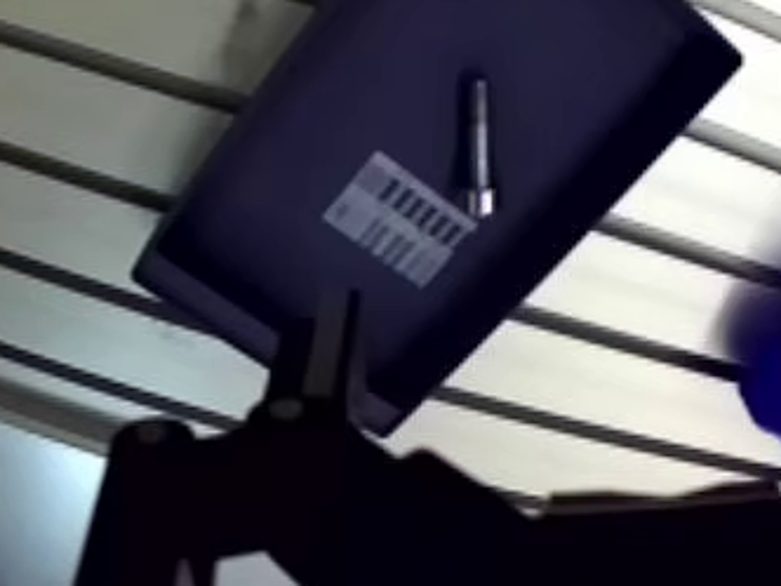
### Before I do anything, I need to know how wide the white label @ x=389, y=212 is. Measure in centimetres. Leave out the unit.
4.8

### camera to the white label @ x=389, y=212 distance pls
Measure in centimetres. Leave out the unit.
35.1

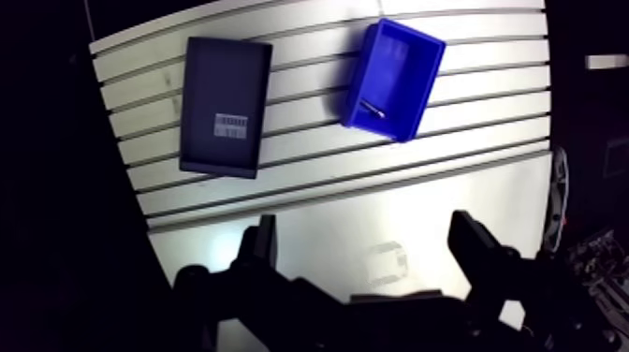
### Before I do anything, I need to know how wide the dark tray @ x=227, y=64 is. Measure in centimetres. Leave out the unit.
12.6

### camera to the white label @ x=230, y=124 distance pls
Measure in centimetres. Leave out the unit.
54.7

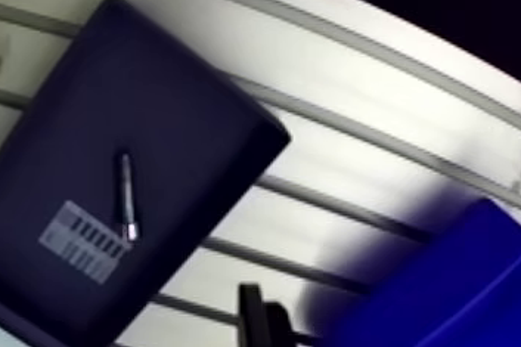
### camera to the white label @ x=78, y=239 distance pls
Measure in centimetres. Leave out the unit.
35.1

